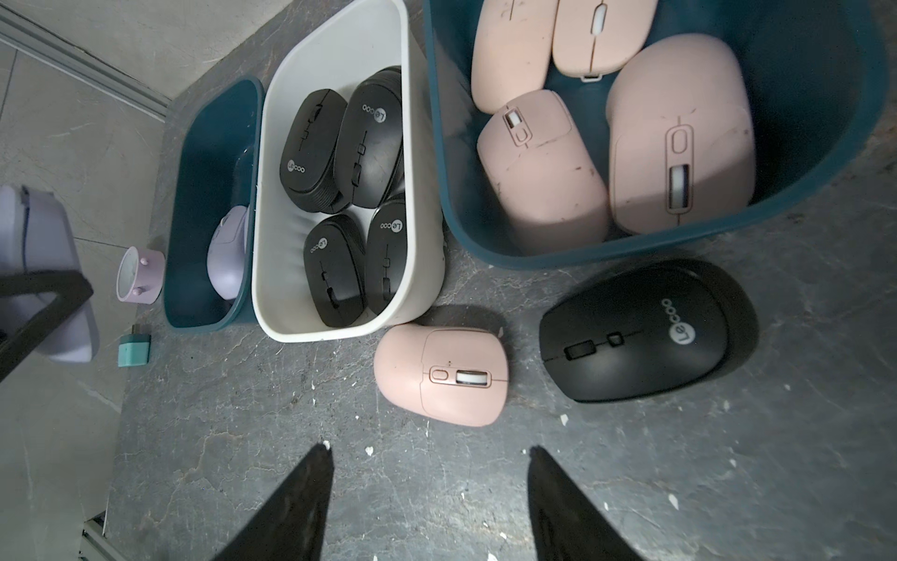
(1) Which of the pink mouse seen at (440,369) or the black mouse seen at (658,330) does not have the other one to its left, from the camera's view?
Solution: The pink mouse
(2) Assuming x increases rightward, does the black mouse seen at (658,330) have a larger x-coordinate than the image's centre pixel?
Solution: Yes
